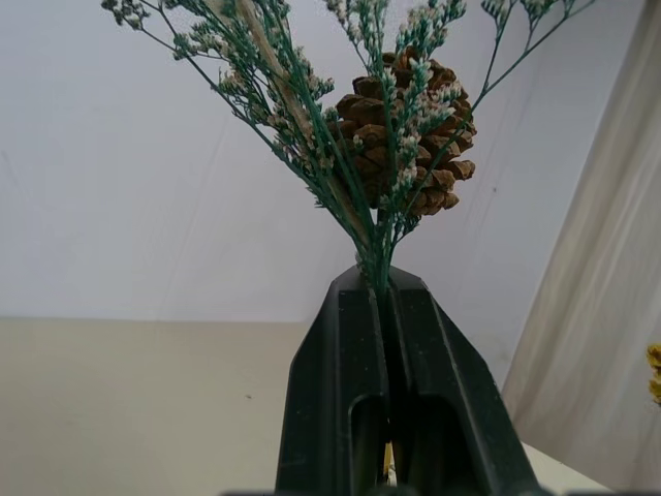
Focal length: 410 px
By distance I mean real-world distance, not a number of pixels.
How far do you reckon pixel (603, 205) is from pixel (420, 363)? Answer: 1274 millimeters
how far pixel (153, 141) from pixel (631, 99) Answer: 1178 millimeters
Which is more close to camera, pixel (626, 138) or pixel (420, 363)? Answer: pixel (420, 363)
need distance pixel (626, 138) to pixel (547, 278) Answer: 423 millimeters
Given pixel (631, 99) and pixel (160, 254), return the one closer to the camera. Answer: pixel (160, 254)
